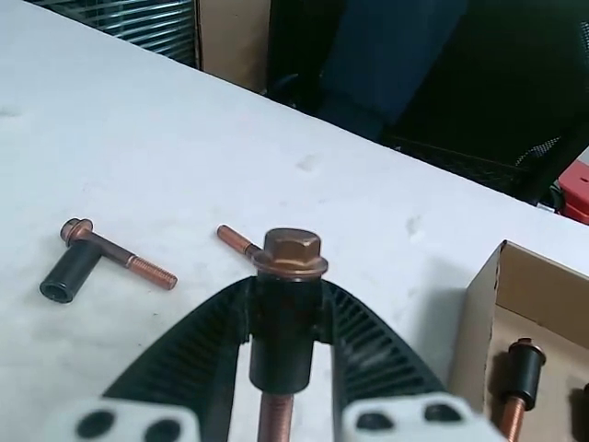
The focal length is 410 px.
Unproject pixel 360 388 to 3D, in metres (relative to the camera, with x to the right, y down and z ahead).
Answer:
(0.012, 0.034, 0.086)

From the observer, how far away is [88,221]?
24.6 cm

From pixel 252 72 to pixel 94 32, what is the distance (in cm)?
91.5

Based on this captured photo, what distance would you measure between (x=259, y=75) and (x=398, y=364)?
1.427m

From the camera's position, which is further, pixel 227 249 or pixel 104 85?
pixel 104 85

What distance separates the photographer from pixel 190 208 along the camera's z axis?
0.290 m

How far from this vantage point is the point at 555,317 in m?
0.272

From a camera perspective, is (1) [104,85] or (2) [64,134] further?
(1) [104,85]

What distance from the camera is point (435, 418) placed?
76mm

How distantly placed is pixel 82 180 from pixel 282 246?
22.5cm

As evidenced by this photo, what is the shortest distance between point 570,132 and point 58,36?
24.66 inches

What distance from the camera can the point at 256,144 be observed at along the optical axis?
0.372 metres

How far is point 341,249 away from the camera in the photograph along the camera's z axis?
294 mm

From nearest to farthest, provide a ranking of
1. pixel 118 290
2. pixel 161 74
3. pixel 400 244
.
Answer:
pixel 118 290, pixel 400 244, pixel 161 74

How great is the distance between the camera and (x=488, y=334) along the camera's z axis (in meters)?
0.211

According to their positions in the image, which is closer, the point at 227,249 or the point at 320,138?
the point at 227,249

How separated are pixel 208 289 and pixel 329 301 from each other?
0.138 metres

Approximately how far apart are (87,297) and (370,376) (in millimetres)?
184

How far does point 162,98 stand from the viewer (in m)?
0.397

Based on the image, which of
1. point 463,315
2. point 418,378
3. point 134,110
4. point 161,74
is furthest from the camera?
point 161,74

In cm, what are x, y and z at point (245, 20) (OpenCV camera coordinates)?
(-16.5, -56.9, 118.2)

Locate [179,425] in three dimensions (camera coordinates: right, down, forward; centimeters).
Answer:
(-2.2, 3.6, 7.3)

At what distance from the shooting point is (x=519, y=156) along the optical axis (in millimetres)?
585
